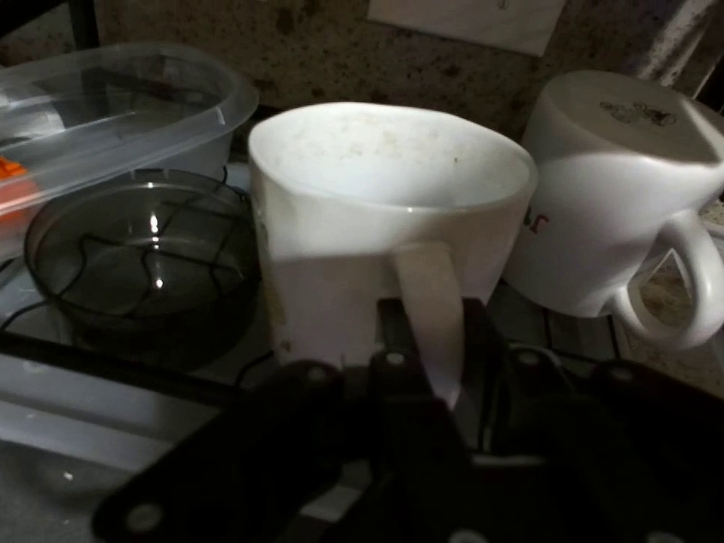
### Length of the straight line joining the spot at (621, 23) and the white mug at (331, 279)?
Straight line: 27.9 cm.

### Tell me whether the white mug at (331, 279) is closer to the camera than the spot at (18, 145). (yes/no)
Yes

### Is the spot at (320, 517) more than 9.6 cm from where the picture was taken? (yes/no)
Yes

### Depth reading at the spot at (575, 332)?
It's about 31.4 cm away.

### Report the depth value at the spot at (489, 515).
That's 7.5 cm.

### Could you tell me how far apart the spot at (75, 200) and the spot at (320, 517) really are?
I get 18.3 cm.

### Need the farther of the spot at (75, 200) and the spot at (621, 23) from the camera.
The more distant is the spot at (621, 23).

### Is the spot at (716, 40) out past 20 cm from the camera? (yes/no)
Yes

